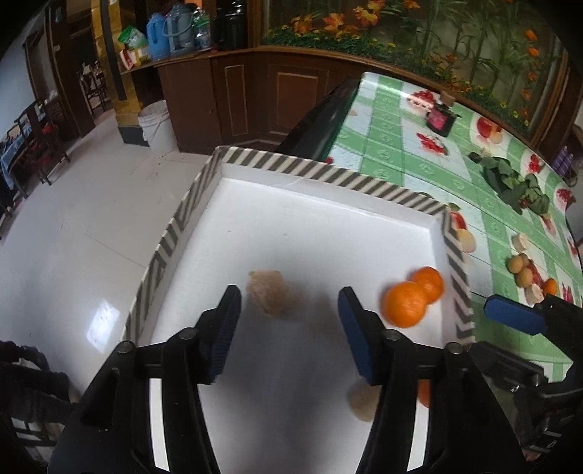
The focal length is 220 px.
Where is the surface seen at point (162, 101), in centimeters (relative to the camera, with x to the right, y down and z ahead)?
(-95.6, -103.3, 126.8)

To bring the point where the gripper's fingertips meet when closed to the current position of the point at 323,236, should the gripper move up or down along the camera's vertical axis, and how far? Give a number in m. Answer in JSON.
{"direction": "up", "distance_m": 0.037}

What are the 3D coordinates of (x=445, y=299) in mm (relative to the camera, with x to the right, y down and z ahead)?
(134, 52, 154)

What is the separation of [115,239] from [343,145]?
1.330 metres

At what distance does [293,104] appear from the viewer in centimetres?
113.9

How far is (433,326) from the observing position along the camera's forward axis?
14.7 centimetres

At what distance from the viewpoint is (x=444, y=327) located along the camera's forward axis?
14.3 centimetres

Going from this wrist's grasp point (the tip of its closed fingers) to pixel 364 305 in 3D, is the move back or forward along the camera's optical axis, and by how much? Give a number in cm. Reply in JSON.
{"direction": "forward", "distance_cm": 2.2}

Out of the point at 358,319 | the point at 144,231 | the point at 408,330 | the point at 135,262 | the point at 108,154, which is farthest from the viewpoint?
the point at 108,154

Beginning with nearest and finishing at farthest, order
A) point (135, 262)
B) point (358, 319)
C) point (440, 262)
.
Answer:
point (358, 319) → point (440, 262) → point (135, 262)

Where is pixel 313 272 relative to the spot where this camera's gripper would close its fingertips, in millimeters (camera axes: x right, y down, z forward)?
(18, -10, 33)

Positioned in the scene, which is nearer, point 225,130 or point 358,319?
point 358,319

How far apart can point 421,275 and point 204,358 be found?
0.155 metres

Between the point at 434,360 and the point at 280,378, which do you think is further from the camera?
the point at 280,378

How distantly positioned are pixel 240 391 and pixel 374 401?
8.1cm

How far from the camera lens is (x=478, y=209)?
0.766 feet

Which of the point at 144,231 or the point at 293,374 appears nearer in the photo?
the point at 293,374

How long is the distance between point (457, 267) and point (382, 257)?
6.9 centimetres

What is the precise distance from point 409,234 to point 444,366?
16.2 centimetres

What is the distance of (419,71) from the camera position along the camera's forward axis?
76.8 centimetres

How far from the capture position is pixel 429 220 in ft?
0.631

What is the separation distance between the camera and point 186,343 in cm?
6.9

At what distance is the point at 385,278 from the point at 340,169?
9.6cm

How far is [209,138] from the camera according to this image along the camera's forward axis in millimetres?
1304

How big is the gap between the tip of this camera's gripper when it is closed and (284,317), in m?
0.022

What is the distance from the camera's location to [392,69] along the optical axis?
0.778 m

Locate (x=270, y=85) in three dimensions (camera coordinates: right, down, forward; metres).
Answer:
(-0.107, -0.870, 1.062)
